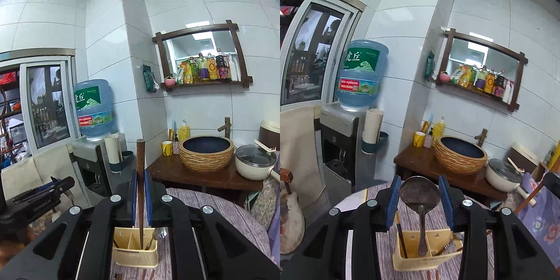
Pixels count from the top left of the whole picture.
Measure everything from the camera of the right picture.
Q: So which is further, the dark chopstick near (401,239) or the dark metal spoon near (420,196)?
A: the dark chopstick
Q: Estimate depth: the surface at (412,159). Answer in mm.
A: 857 mm
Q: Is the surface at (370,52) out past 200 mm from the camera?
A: yep
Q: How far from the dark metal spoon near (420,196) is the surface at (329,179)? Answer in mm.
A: 961 mm
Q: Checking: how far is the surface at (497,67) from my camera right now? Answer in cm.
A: 84.9 cm
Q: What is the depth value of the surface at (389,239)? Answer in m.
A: 0.318 m
